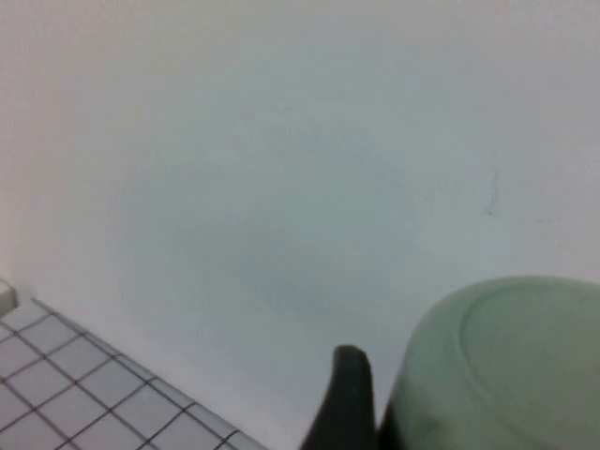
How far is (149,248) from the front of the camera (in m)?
0.39

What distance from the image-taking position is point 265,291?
33.6 centimetres

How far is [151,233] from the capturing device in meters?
0.38

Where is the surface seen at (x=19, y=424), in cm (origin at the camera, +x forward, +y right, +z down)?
(43.0, -20.5, 14.5)

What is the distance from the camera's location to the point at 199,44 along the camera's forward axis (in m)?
0.28

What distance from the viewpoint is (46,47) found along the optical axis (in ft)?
1.16

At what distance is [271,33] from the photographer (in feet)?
0.83

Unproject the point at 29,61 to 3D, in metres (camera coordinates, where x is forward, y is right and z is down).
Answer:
(0.371, -0.170, -0.111)

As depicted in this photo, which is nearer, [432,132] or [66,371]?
[432,132]

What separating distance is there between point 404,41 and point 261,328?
20.2 cm

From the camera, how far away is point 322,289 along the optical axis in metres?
0.31

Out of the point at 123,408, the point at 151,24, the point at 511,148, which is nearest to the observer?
the point at 511,148

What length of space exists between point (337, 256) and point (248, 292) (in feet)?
0.26

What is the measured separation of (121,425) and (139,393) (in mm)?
32

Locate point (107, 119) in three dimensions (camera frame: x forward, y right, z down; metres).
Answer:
(0.350, -0.114, -0.069)

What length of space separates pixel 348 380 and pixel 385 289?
18.5 cm

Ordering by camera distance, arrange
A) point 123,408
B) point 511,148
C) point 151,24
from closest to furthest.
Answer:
point 511,148, point 151,24, point 123,408

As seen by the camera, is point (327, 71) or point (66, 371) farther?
point (66, 371)

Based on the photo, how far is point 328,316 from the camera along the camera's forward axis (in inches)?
12.32

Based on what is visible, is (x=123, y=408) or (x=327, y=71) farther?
(x=123, y=408)

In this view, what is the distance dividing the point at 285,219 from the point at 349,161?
5.7cm

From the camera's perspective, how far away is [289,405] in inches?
14.88

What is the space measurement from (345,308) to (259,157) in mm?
92
